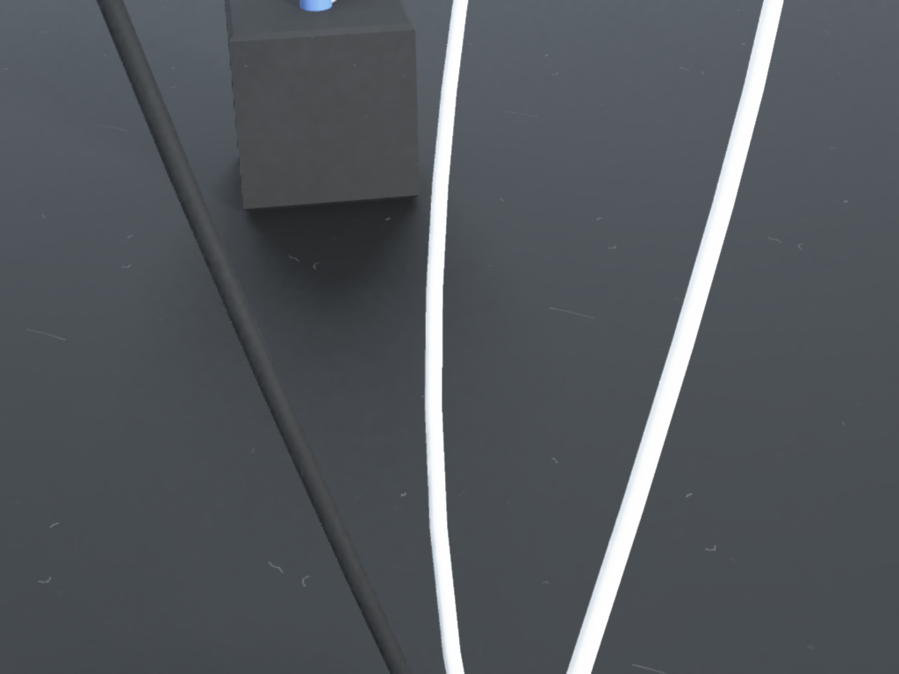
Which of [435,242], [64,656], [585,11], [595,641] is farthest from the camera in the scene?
[585,11]

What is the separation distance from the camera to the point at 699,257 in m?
0.309

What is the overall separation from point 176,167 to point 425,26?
0.600 meters

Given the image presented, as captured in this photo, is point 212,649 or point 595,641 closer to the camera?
point 595,641

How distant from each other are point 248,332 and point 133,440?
26.7 cm

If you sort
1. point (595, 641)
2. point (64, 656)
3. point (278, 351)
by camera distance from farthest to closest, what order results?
point (278, 351) → point (64, 656) → point (595, 641)

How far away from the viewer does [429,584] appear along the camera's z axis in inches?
16.15

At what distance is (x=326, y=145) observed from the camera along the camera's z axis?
59.7 centimetres

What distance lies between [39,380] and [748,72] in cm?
27.0

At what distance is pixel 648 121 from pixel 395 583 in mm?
329

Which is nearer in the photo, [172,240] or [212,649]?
[212,649]

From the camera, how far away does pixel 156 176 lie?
0.637m

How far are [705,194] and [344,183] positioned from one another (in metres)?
0.143

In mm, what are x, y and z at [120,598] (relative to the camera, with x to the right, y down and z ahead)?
(-87, 69, 407)

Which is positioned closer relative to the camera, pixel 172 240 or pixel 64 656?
pixel 64 656

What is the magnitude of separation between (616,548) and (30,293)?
324mm

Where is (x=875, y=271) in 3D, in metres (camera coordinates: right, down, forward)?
(0.154, -0.024, 0.558)

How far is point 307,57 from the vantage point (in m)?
0.578

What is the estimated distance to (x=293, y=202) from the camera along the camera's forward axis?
60.7cm

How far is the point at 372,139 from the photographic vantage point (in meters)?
0.598

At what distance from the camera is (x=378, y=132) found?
0.597 m

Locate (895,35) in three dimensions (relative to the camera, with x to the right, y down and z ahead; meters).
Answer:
(0.222, -0.150, 0.771)

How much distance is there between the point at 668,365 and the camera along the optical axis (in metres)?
0.300
